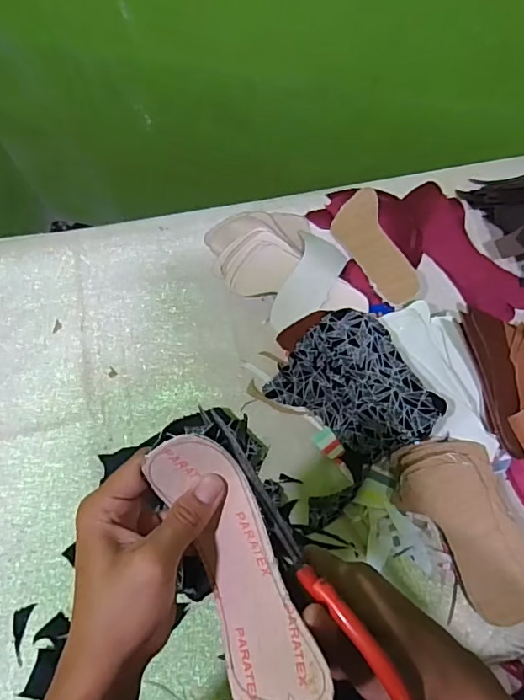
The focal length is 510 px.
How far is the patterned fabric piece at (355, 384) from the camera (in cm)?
58.8
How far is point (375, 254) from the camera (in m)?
0.671
